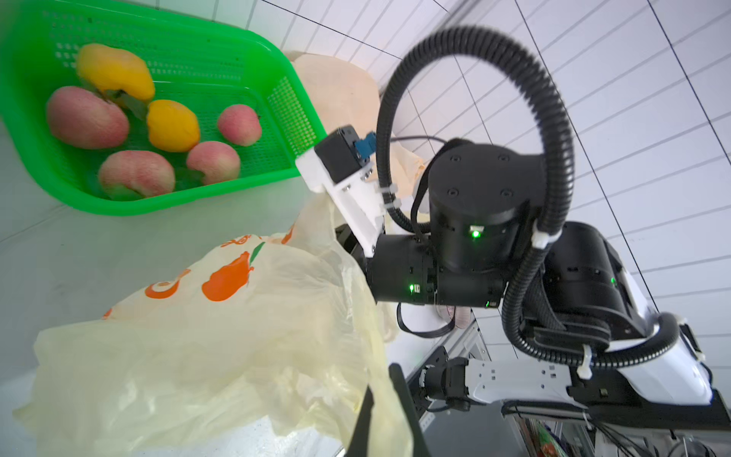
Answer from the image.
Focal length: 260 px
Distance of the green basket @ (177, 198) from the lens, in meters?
0.317 meters.

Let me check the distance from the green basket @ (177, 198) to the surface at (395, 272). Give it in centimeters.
29.6 centimeters.

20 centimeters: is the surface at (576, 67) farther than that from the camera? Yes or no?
Yes.

